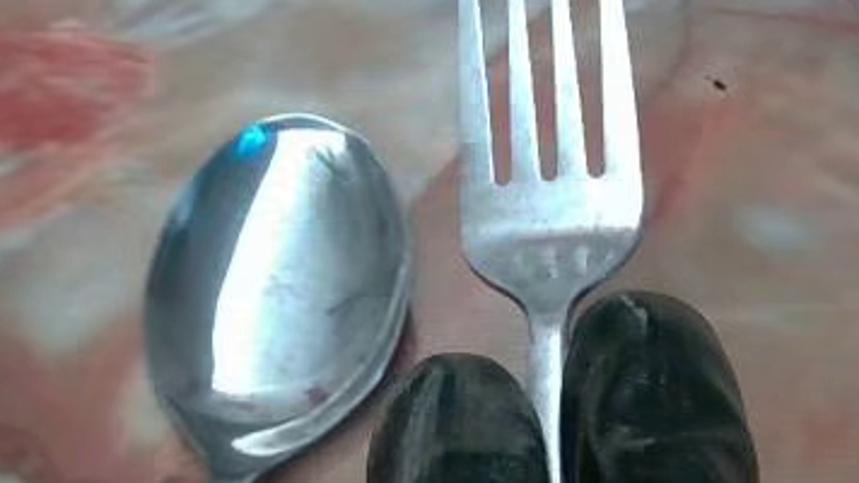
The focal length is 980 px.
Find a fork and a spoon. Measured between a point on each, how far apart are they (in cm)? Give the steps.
Fork: at (544, 237), depth ≈ 12.3 cm
Spoon: at (281, 274), depth ≈ 13.7 cm
Difference in the image plane ≈ 3.6 cm
Depth difference = 13.7 - 12.3 = 1.4 cm
Straight-line distance = √(difference in the image plane² + depth difference²) = √(3.6² + 1.4²) = 3.9 cm
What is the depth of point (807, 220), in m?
0.170
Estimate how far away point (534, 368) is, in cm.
11.0
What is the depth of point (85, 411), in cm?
14.5
